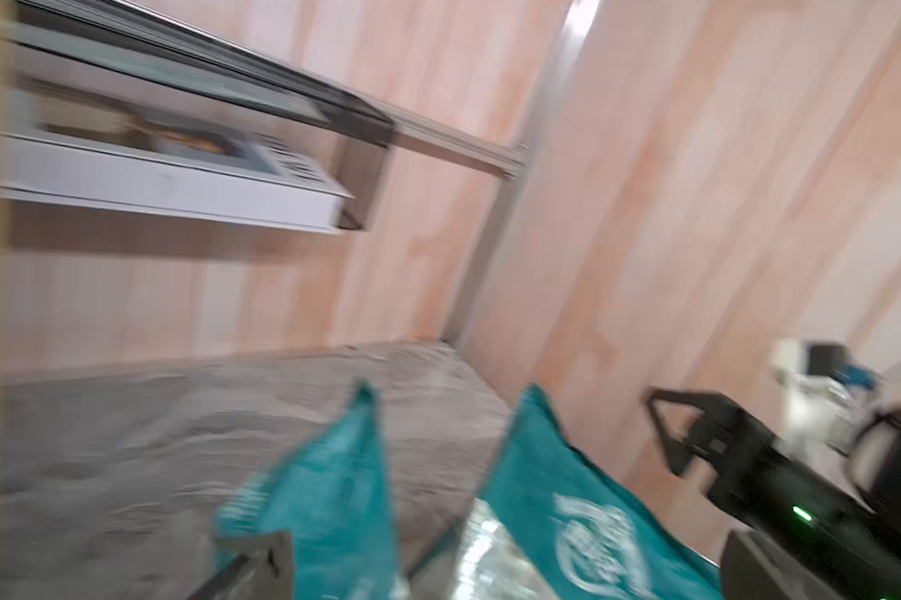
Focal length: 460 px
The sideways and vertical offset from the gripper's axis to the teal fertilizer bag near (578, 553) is 5 centimetres to the right and 19 centimetres down.
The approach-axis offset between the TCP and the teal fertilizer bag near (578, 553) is 14 centimetres.
